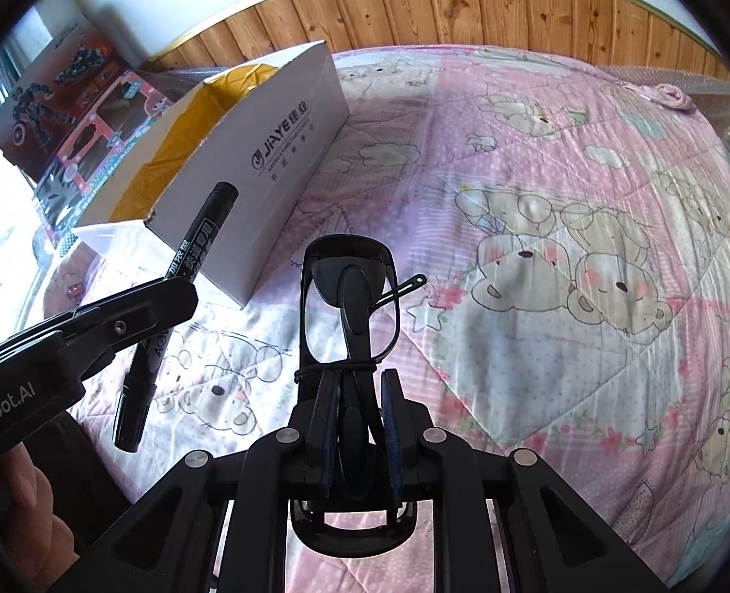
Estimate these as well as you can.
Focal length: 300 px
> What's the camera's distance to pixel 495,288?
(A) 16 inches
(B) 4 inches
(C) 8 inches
(C) 8 inches
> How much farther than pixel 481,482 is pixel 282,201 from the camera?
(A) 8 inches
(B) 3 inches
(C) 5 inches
(A) 8 inches
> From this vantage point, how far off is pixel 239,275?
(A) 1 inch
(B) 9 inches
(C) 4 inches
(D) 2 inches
(B) 9 inches
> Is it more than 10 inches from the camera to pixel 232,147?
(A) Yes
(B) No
(B) No
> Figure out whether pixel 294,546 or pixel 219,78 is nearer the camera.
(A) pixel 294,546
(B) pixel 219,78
(A) pixel 294,546
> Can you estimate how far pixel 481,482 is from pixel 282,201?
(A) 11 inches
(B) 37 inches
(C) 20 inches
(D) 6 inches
(A) 11 inches
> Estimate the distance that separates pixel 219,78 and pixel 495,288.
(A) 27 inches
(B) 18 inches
(B) 18 inches
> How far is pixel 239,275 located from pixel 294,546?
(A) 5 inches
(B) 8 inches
(B) 8 inches
